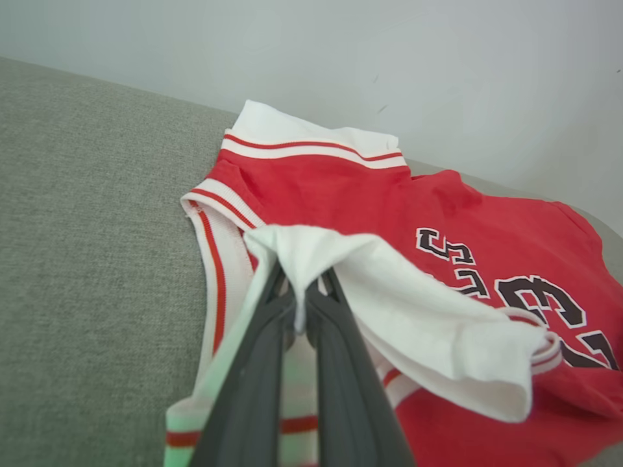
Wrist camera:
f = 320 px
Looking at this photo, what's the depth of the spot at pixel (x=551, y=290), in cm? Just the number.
23.4

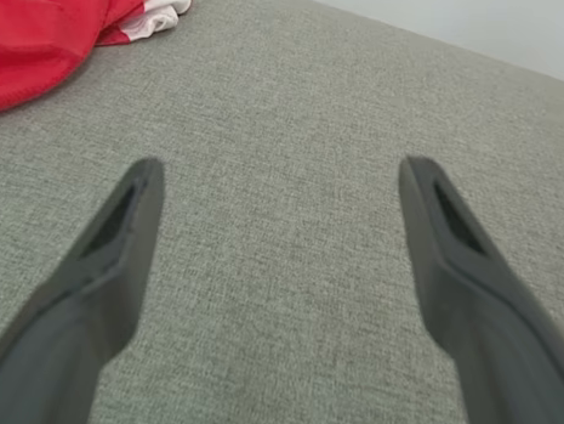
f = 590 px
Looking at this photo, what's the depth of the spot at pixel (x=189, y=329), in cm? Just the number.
18.1

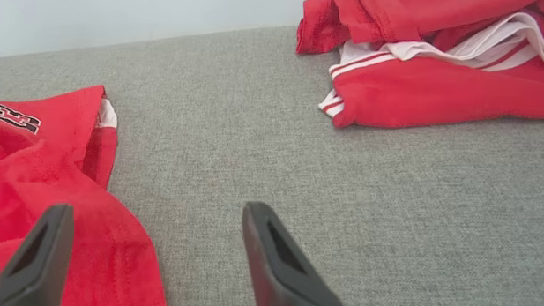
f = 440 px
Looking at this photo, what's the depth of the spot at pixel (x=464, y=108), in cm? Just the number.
25.5

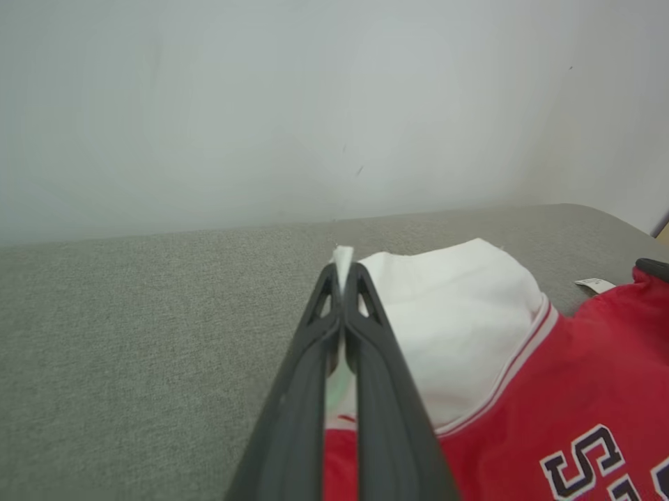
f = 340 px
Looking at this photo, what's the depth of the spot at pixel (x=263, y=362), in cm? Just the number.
19.5

